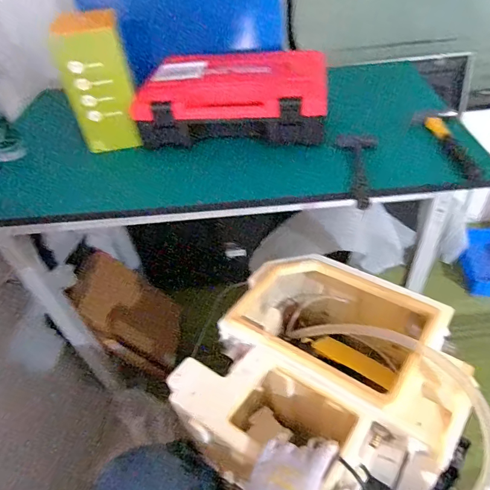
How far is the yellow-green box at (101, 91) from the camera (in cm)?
75.2
